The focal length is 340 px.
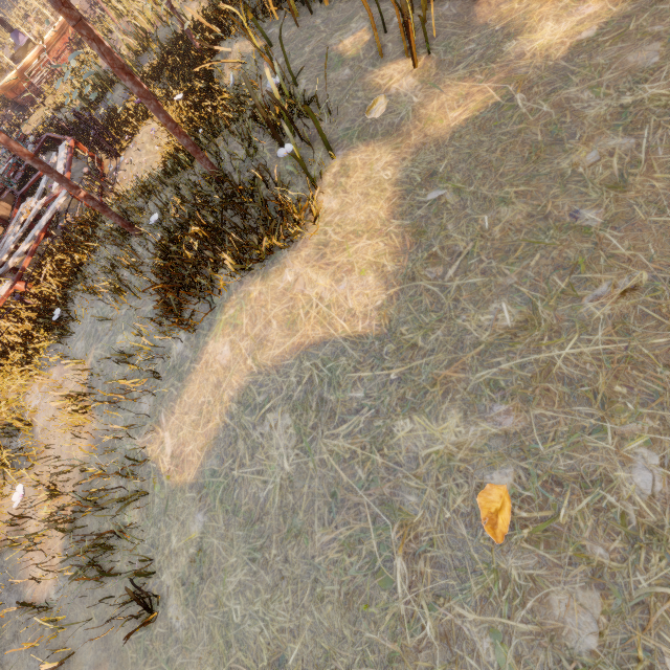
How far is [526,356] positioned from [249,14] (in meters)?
8.32

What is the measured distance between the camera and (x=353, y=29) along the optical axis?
6.08 meters

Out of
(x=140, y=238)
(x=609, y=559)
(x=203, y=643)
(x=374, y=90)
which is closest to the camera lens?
(x=609, y=559)

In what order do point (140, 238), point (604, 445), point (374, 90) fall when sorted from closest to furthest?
1. point (604, 445)
2. point (374, 90)
3. point (140, 238)

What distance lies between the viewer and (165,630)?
3424 millimetres

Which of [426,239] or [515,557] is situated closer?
[515,557]

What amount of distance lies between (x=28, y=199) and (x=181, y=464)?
11.3 m

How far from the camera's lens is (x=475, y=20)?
15.7ft

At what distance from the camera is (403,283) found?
11.7 feet

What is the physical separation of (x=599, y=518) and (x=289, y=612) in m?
2.50

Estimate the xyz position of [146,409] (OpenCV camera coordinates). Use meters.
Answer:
(-2.67, 1.06, 4.73)

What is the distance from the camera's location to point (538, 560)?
222cm

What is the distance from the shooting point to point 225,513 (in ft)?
11.6

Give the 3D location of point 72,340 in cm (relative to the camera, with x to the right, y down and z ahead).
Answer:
(-508, 11, 649)

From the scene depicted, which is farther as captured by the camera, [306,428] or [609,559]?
[306,428]

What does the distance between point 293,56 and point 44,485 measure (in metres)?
9.01

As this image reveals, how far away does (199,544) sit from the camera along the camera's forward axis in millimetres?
3576

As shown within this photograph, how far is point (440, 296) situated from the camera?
3.31m

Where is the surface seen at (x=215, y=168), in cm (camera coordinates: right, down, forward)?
(-196, -274, 549)

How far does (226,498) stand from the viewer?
360 cm

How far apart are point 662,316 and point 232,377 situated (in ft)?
13.4

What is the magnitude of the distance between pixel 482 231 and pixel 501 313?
947 millimetres

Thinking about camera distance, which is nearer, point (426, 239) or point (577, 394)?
point (577, 394)
